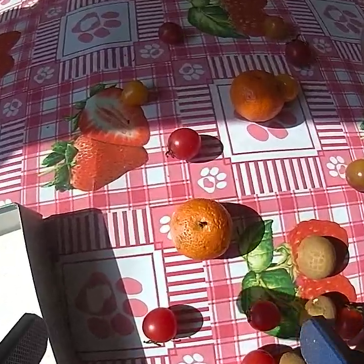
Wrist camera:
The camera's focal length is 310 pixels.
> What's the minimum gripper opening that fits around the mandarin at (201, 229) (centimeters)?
3.6 centimeters
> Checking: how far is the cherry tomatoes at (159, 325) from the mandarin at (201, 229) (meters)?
0.061 meters
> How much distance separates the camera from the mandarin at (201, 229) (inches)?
6.6 inches
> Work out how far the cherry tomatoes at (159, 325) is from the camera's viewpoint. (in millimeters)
173 millimeters
